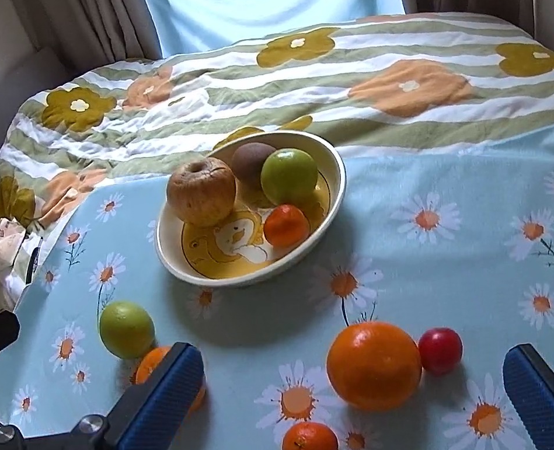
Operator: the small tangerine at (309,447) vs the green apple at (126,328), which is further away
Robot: the green apple
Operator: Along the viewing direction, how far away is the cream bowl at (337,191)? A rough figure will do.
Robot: 317 mm
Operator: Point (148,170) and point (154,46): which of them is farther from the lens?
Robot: point (154,46)
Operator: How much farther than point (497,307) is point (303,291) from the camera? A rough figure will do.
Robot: 69 mm
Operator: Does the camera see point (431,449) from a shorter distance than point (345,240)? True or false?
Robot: true
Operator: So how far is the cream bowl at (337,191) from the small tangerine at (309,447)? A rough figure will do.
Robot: 213 mm
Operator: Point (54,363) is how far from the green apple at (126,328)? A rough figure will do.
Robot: 163 mm
